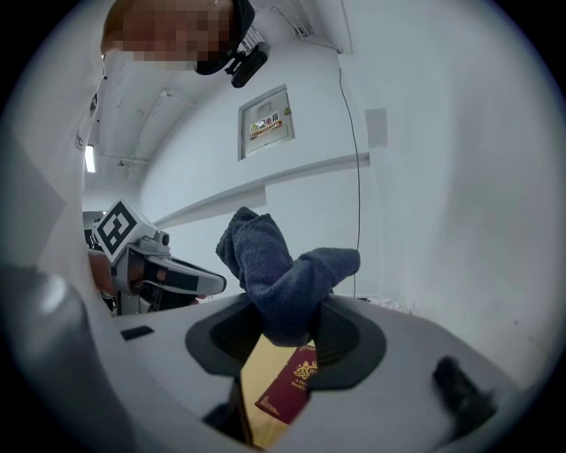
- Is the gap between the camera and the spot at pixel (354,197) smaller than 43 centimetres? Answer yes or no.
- No
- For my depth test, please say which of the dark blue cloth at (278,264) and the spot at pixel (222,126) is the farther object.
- The spot at pixel (222,126)
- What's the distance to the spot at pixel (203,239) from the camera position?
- 140.6 centimetres
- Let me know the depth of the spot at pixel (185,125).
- 141.0 centimetres
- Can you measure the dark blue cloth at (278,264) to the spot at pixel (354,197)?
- 70.5 centimetres
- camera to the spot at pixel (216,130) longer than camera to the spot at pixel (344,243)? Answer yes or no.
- Yes
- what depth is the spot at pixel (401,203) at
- 49.9 centimetres
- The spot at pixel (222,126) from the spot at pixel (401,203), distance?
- 151.4 centimetres
